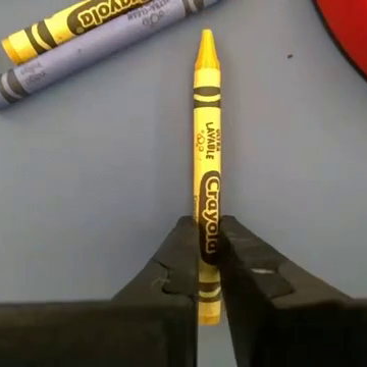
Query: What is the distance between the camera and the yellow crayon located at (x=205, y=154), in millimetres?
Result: The camera is 94 millimetres from the yellow crayon located at (x=205, y=154).
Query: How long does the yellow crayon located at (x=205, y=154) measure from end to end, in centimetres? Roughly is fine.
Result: 9 centimetres, roughly.
